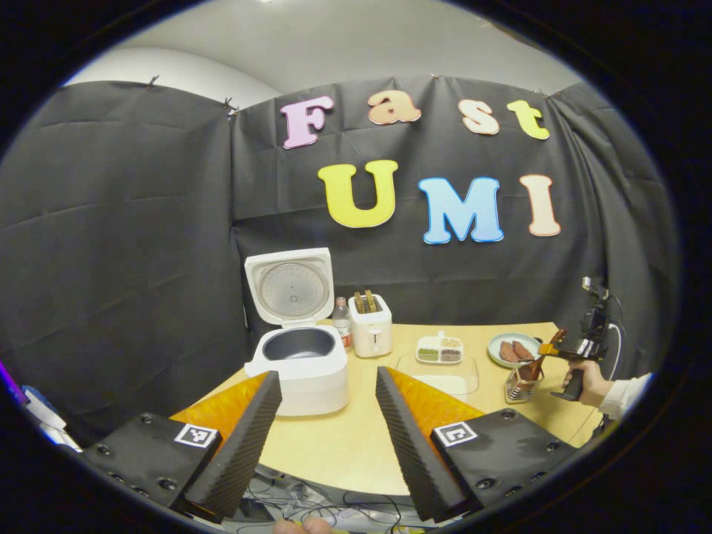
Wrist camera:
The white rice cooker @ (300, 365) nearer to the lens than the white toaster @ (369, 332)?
Yes
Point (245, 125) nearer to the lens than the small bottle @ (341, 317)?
No
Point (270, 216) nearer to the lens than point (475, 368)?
No
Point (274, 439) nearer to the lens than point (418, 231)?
Yes
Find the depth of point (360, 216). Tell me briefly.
Its depth is about 41.0 inches.
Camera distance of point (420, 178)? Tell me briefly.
Its depth is about 37.6 inches.
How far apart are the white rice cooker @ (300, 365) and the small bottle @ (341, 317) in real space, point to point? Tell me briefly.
Estimated: 13.5 inches.
